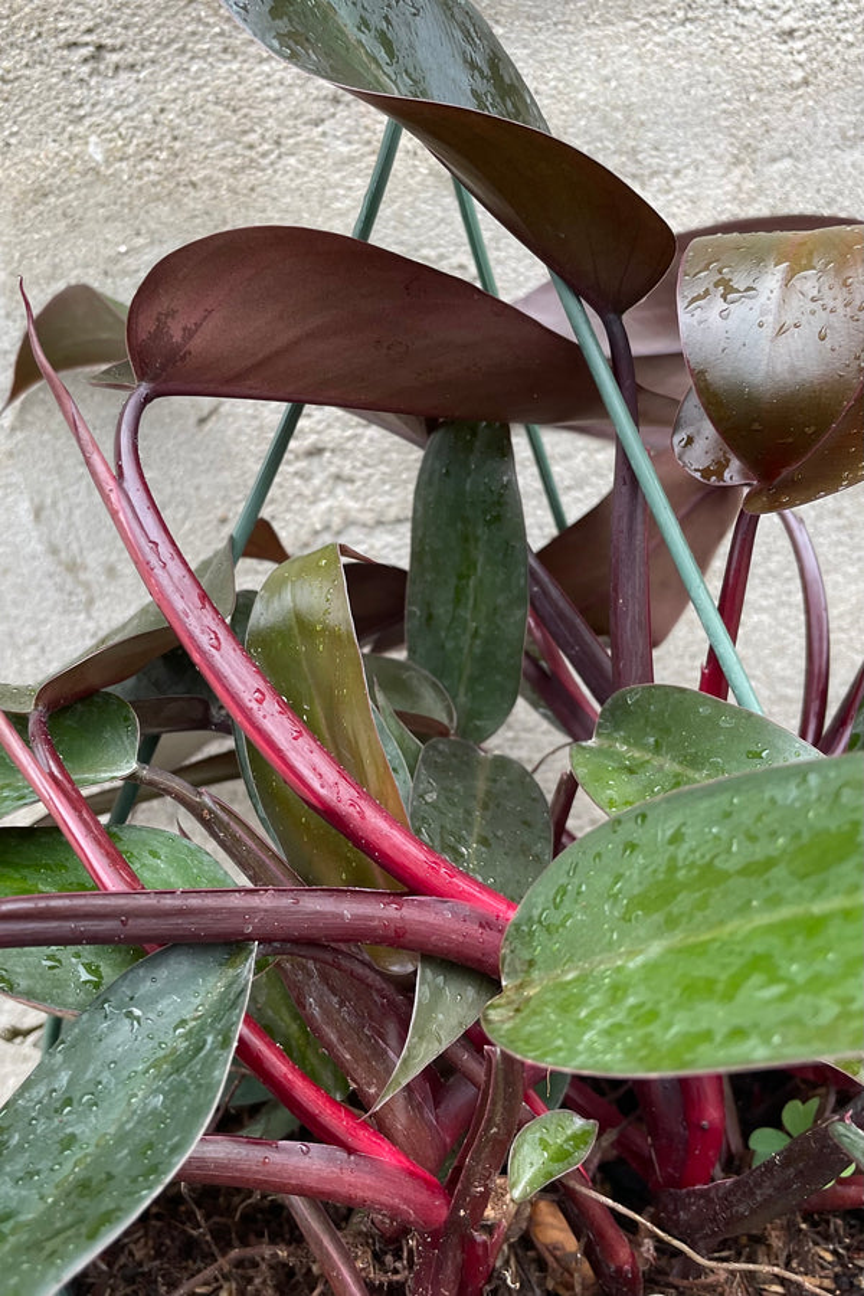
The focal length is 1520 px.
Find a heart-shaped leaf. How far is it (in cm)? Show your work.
Position in the image: (344, 330)
Edges: (133, 300), (586, 373)
Apparent span = sqrt((586 - 133)^2 + (373 - 300)^2) = 459 px
Physical span: about 16.6 cm
Distance from the camera = focal length * physical span / apparent span = 1520 * 16.6 / 459 = 55.0 cm
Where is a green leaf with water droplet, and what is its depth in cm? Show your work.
Position in the image: (488, 851)
Edges: (379, 1105), (491, 756)
Apparent span = sqrt((491 - 379)^2 + (1105 - 756)^2) = 367 px
Physical span: about 13.5 cm
Distance from the camera = focal length * physical span / apparent span = 1520 * 13.5 / 367 = 55.9 cm
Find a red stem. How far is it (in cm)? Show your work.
Position in the image: (242, 668)
Edges: (22, 288), (506, 919)
Apparent span = sqrt((506 - 22)^2 + (919 - 288)^2) = 795 px
Physical span: about 25.7 cm
Distance from the camera = focal length * physical span / apparent span = 1520 * 25.7 / 795 = 49.1 cm
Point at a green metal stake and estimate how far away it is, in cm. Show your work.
Position in the image: (660, 503)
Edges: (556, 278), (750, 710)
Apparent span = sqrt((750 - 556)^2 + (710 - 278)^2) = 474 px
Physical span: about 15.8 cm
Distance from the camera = focal length * physical span / apparent span = 1520 * 15.8 / 474 = 50.7 cm
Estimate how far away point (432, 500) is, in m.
0.661
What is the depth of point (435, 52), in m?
0.568
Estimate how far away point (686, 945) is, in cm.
38.4
